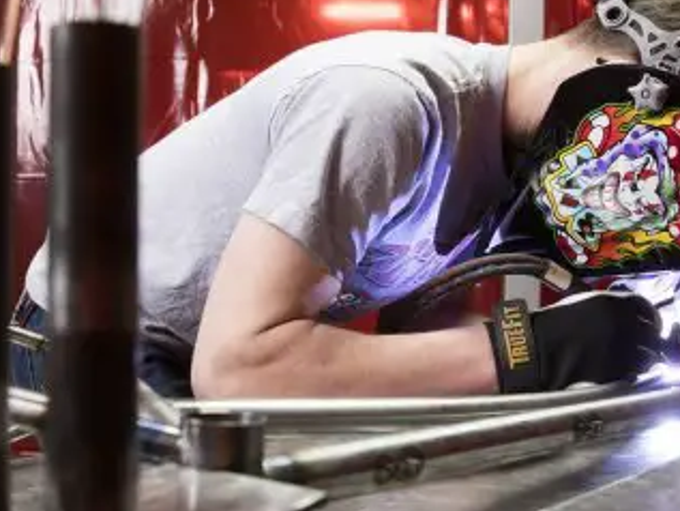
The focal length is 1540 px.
> Which is closer to where the photo was taken from, pixel (106, 196) or pixel (294, 166)?
[a] pixel (294, 166)
[b] pixel (106, 196)
[b]
> Would you say the welding helmet lies more than 150 inches from where the camera is?
[a] Yes
[b] No
[b]
> Camera-to-black welding glove range?
[a] 280.5 inches
[b] 60.1 inches
[c] 129.8 inches
[d] 27.8 inches
[b]
> please estimate depth for pixel (116, 486)
[a] 49.4 inches
[b] 29.6 inches
[b]
> What distance separates pixel (106, 378) from the camera?
[a] 20.5 inches
[b] 29.6 inches
[c] 61.3 inches
[d] 42.6 inches
[b]
> How far is the black welding glove at pixel (573, 342) to the welding helmet at pixel (657, 155)?
[a] 8.4 inches
[b] 15.2 inches
[a]
